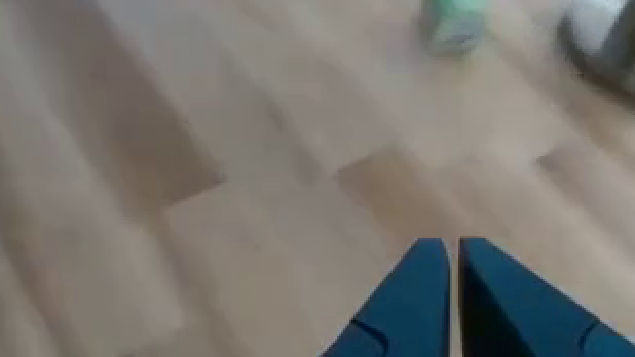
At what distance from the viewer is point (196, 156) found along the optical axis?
0.304m

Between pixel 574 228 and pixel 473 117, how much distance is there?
77mm

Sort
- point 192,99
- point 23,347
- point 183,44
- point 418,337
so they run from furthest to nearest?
point 183,44 > point 192,99 > point 23,347 > point 418,337

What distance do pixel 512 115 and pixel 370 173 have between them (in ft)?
0.298

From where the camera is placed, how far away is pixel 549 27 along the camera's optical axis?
39.4 centimetres

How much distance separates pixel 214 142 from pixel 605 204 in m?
0.190

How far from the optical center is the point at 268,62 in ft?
1.127

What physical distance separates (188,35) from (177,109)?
51 millimetres

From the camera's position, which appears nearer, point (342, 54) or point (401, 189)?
point (401, 189)

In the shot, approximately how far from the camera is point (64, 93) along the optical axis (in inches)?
12.45

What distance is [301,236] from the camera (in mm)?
285

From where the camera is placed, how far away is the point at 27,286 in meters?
0.260

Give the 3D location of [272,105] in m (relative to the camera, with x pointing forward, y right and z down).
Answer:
(0.327, -0.021, -0.036)

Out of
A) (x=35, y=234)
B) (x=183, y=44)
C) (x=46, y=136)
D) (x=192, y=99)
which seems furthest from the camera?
(x=183, y=44)

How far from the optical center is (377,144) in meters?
0.321

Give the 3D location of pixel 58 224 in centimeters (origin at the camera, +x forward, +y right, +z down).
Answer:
(27.6, -10.0, 1.8)

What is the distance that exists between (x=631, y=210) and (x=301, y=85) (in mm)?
177

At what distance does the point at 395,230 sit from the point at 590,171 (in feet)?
0.372

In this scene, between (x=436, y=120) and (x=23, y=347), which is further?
(x=436, y=120)

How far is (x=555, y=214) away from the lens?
1.010 feet

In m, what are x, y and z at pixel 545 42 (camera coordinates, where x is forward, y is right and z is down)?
(0.385, 0.138, -0.082)

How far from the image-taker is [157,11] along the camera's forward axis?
35.6cm
